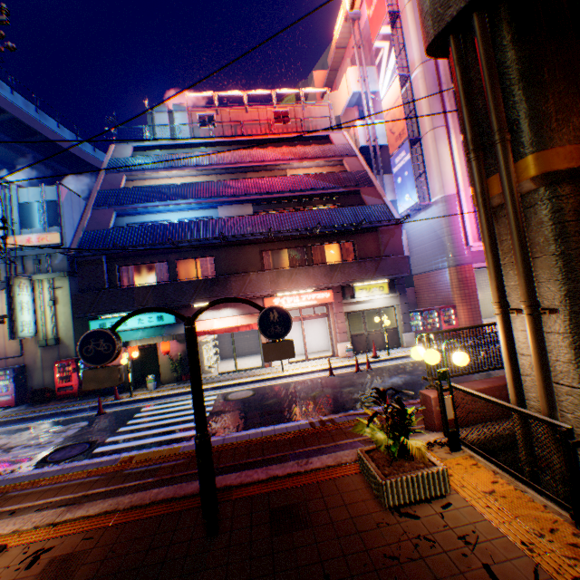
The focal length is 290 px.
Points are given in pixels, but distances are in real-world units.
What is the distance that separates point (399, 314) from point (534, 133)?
14.1m

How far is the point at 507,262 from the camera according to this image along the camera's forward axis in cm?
503

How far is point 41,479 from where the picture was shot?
6.96 metres

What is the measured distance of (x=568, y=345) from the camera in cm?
422

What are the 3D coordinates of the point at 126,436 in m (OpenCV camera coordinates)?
(-5.45, 4.87, 9.66)

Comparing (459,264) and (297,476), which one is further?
(459,264)

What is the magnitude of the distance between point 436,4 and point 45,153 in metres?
43.5

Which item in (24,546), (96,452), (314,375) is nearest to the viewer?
(24,546)

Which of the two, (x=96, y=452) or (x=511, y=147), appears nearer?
(x=511, y=147)

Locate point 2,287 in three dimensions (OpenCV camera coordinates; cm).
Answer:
(-1651, -13, 1664)

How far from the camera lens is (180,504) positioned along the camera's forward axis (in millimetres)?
5027

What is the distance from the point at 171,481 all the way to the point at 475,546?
5252mm

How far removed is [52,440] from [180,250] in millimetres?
9968

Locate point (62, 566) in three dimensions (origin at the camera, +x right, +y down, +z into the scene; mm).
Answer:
(-3150, 3841, 4023)

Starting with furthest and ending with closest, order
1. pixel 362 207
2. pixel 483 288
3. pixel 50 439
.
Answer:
pixel 483 288 → pixel 362 207 → pixel 50 439

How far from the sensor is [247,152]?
2122 centimetres

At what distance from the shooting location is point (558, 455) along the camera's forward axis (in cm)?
392

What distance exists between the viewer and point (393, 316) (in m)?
17.9

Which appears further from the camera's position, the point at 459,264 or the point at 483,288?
the point at 483,288

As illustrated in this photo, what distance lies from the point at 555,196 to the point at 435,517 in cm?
489

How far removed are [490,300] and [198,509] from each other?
96.4 ft

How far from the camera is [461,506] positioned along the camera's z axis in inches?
164

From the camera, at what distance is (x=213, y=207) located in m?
18.9
